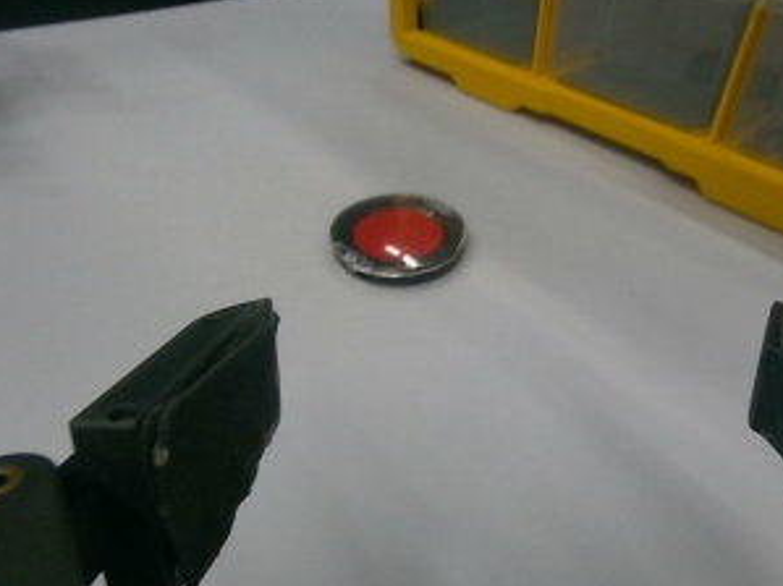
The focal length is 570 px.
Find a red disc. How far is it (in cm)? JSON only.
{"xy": [399, 231], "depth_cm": 25.8}
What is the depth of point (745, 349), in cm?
22.0
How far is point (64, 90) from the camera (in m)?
0.383
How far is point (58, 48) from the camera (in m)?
0.442
